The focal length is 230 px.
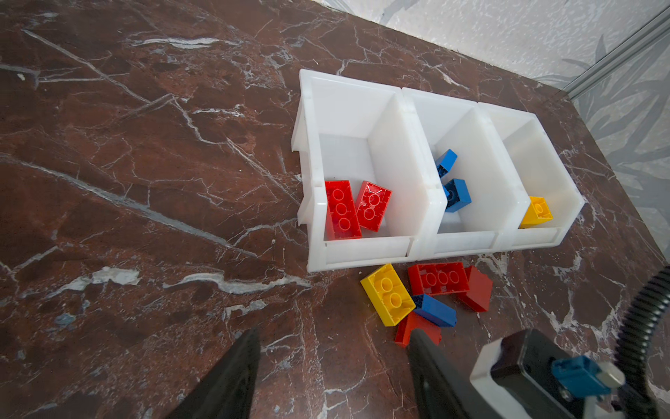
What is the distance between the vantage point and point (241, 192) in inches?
9.90

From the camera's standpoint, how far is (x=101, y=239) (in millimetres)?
198

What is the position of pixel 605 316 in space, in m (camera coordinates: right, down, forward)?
(0.404, 0.151, 0.350)

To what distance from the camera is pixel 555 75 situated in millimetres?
651

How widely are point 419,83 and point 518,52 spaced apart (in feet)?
1.21

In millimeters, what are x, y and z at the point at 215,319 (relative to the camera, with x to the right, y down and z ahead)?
(-101, 89, 201)

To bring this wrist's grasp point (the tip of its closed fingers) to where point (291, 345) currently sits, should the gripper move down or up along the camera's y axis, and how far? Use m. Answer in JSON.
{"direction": "down", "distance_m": 0.064}

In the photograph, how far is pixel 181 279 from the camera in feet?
0.67

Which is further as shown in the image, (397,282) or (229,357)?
(397,282)

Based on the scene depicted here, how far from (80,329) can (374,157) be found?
0.32m

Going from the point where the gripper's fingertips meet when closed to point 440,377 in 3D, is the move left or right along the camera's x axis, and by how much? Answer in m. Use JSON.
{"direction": "right", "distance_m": 0.032}

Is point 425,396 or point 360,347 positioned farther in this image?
point 360,347

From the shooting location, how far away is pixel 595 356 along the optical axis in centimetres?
31.4

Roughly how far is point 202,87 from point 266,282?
235 mm

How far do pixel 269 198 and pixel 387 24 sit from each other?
0.48m

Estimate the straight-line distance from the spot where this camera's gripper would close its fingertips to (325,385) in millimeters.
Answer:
147

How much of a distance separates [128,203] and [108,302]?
80 mm

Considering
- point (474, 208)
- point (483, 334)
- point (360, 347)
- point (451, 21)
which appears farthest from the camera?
point (451, 21)

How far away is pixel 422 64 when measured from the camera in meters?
0.47

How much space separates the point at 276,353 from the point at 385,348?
0.11m

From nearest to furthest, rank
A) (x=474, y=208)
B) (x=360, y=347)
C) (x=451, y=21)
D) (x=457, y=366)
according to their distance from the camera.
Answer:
1. (x=360, y=347)
2. (x=457, y=366)
3. (x=474, y=208)
4. (x=451, y=21)

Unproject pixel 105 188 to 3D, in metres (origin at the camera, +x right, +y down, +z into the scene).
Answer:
(-0.208, -0.017, 0.214)

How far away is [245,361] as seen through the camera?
80 mm

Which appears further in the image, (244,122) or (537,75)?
(537,75)

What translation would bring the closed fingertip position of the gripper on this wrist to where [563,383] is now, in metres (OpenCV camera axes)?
(0.131, 0.042, 0.039)

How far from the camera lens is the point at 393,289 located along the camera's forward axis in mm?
246

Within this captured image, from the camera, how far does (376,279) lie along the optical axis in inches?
9.60
